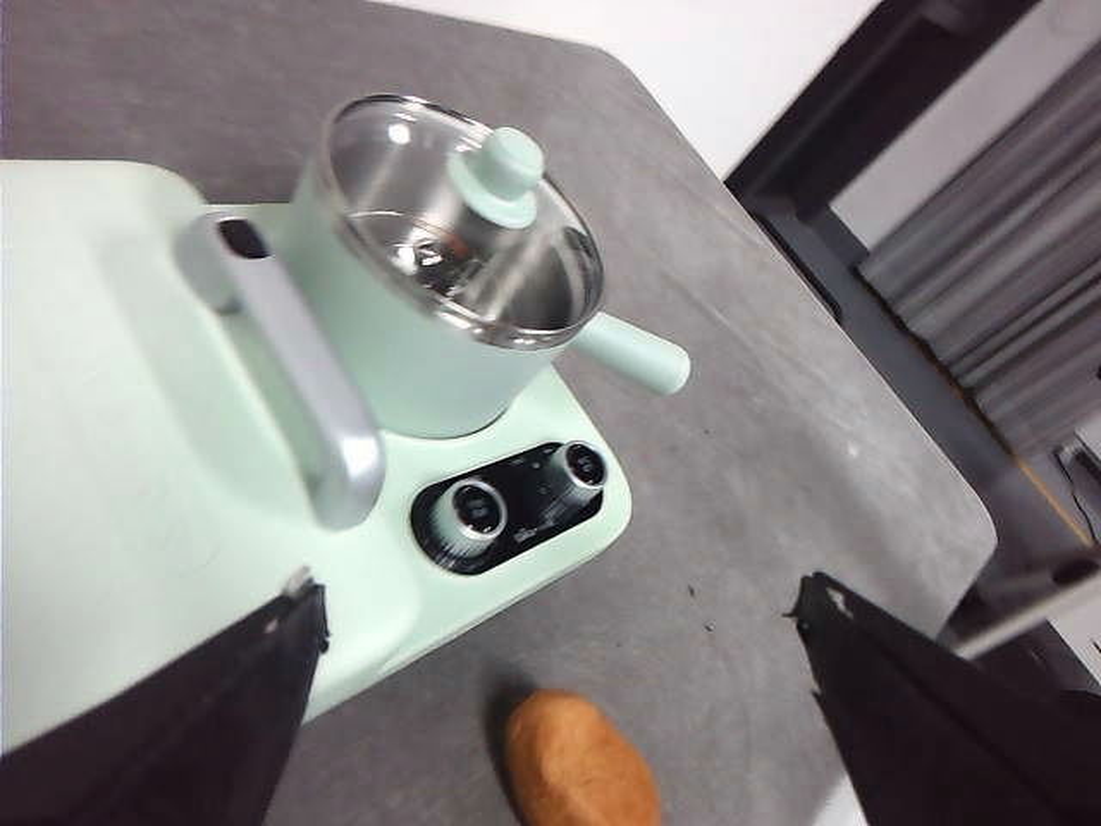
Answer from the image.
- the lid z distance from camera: 38cm.
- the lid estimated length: 15cm.
